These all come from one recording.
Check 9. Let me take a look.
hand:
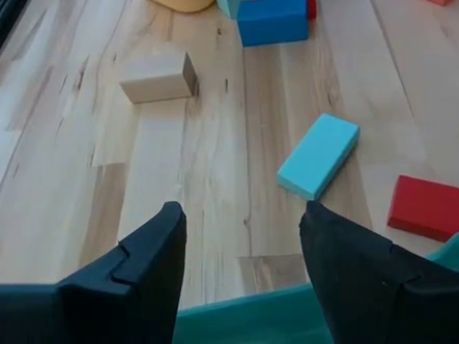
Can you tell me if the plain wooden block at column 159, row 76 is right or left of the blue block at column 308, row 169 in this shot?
left
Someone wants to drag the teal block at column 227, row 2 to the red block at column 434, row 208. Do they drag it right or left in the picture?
right
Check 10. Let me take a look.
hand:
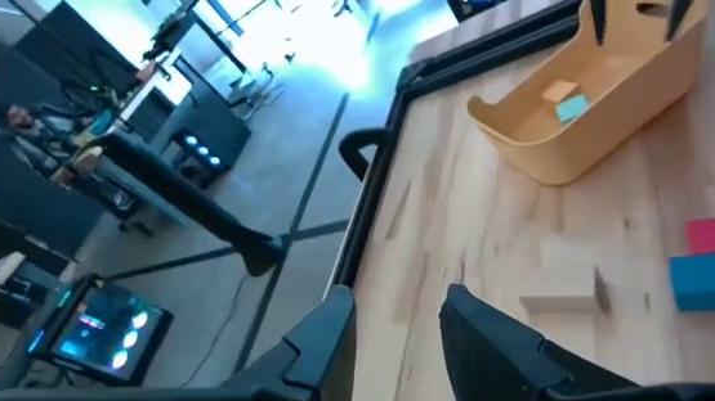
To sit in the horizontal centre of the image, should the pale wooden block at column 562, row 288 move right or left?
left
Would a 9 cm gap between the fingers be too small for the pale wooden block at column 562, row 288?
no
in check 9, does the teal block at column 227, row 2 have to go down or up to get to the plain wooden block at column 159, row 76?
down
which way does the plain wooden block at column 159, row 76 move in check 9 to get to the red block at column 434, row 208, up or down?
down
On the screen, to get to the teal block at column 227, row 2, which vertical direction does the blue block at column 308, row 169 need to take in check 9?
up
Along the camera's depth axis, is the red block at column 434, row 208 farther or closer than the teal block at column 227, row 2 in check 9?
closer
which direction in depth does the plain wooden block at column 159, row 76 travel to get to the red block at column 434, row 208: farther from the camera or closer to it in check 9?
closer
